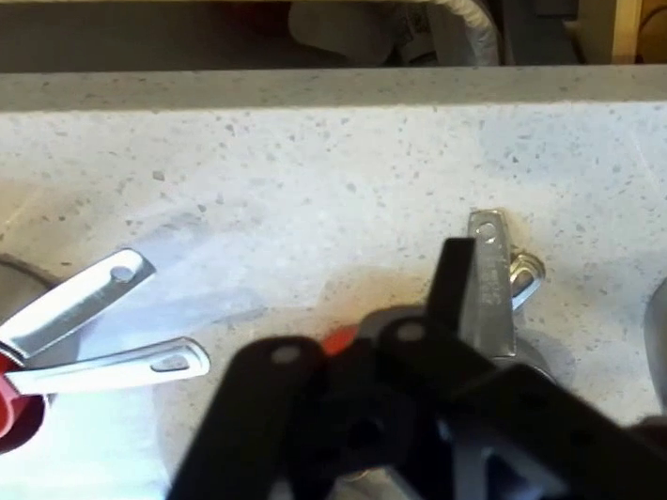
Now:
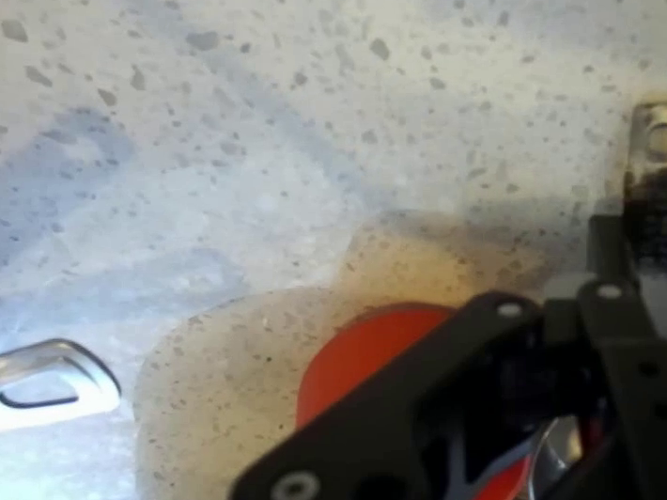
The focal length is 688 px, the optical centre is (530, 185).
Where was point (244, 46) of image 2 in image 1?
[279, 185]
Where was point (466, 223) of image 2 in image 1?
[396, 275]
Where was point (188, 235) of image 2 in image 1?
[234, 279]
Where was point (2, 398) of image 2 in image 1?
[151, 367]
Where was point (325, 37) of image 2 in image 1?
[322, 181]
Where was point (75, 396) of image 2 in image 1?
[187, 366]
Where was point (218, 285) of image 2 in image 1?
[248, 308]
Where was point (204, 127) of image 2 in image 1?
[252, 223]
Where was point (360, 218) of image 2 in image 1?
[335, 271]
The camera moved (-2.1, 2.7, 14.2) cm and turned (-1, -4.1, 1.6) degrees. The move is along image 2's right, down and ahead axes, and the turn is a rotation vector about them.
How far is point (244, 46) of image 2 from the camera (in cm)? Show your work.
Match in image 1: (279, 185)
Lens distortion: small
Corrected for the turn = (279, 185) rotated by (1, 4.1, -1.6) degrees = (333, 179)
Parallax in y = 179 − 46 = 133 px
Pixels from centre = 179 − 185 = -6 px
Depth = (focal length × move down − pixels from centre × move ahead) / parallax = (688 × 2.7 − (-6) × 14.2) / 133 = (1857.6 − (-85.2)) / 133 = 1942.8 / 133 = 14.6 cm
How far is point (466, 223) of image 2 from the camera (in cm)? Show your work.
Match in image 1: (396, 275)
Lens distortion: small
Corrected for the turn = (396, 275) rotated by (1, 4.1, -1.6) degrees = (449, 265)
Parallax in y = 265 − 223 = 42 px
Pixels from centre = 265 − 185 = 80 px
Depth = (focal length × move down − pixels from centre × move ahead) / parallax = (688 × 2.7 − 80 × 14.2) / 42 = (1857.6 − 1136) / 42 = 721.6 / 42 = 17.2 cm
